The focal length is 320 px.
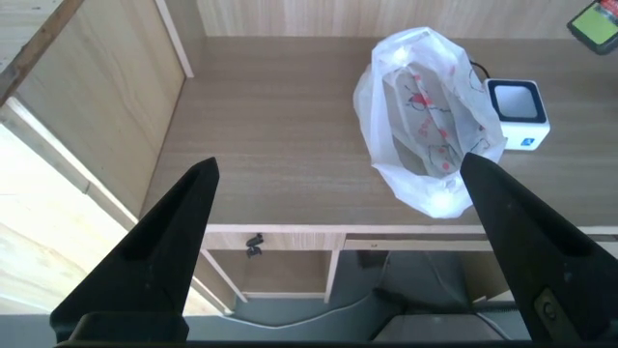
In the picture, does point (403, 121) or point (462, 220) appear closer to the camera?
point (462, 220)

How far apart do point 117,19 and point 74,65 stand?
11.2cm

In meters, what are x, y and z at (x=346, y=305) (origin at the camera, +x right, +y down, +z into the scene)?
(0.125, 0.413, 1.053)

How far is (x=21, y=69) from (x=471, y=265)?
3.820 feet

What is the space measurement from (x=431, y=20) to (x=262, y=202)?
0.53 meters

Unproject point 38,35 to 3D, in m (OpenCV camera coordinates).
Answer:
(-0.250, -0.135, 0.294)

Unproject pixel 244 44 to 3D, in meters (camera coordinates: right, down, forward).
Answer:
(-0.138, -0.296, 0.695)

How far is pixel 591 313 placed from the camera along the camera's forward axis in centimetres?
7.0

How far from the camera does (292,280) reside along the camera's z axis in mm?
1005

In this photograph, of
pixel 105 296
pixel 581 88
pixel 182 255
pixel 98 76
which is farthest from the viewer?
pixel 581 88

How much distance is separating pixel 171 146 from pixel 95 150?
0.557ft

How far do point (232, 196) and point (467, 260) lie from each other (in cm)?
92.3

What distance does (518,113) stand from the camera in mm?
513

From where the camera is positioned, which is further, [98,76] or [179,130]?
[179,130]

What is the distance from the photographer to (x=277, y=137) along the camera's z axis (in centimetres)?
55.2

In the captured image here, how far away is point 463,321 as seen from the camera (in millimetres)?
1017

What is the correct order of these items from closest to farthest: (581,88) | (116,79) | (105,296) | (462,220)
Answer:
1. (105,296)
2. (116,79)
3. (462,220)
4. (581,88)

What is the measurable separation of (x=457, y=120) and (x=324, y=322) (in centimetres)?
76.7

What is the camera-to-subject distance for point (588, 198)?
50.6 centimetres

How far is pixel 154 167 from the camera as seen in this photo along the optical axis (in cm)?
51.6

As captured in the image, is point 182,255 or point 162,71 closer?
point 182,255

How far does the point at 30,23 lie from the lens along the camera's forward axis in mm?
300

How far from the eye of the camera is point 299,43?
27.57 inches
